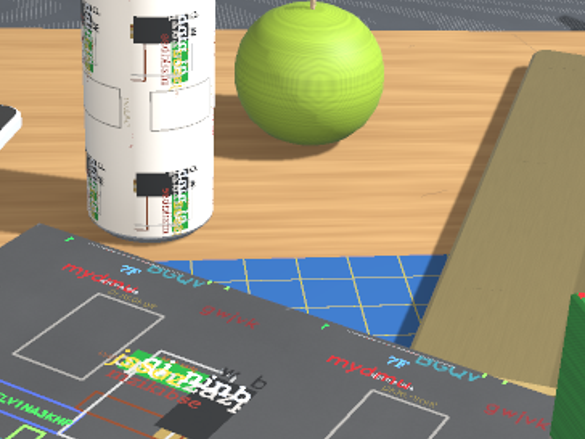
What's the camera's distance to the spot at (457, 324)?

558 mm.

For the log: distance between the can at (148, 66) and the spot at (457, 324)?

157 mm.

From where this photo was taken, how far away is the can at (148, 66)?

586 mm.

